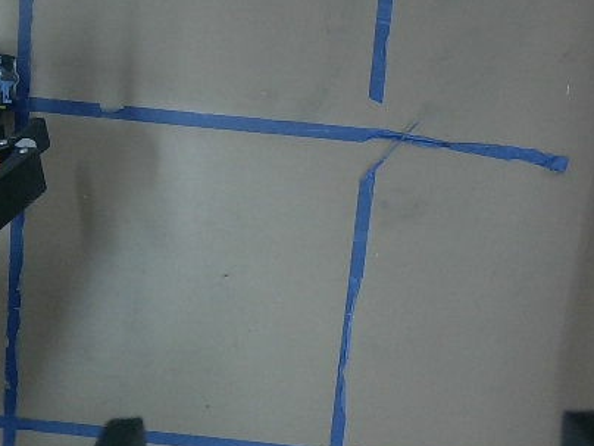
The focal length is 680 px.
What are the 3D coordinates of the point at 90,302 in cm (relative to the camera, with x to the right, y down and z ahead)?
(-14.8, 5.6, 49.2)

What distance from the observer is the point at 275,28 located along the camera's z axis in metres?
0.45

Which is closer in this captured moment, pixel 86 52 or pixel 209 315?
pixel 86 52

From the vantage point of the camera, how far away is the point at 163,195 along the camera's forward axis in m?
0.47

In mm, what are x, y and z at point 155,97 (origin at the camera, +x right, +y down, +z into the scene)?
(-97, -86, 463)

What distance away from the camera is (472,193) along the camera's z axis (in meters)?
0.47

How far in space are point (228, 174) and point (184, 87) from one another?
0.07 m

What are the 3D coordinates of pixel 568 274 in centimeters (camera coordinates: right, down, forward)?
(18.9, 3.6, 47.8)

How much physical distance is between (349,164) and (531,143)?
12.4 cm

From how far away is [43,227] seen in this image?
1.584ft

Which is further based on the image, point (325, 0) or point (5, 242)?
point (5, 242)

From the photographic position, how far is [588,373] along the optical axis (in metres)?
0.49

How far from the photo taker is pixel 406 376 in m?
0.49

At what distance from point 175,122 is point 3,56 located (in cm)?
11.9

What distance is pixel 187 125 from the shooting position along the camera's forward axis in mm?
466

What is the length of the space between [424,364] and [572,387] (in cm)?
10.7

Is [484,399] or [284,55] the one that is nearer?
[284,55]

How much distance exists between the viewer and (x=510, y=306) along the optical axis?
1.586ft

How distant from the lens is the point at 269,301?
0.49m

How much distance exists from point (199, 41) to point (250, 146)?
0.257ft

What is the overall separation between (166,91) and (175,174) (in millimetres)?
57
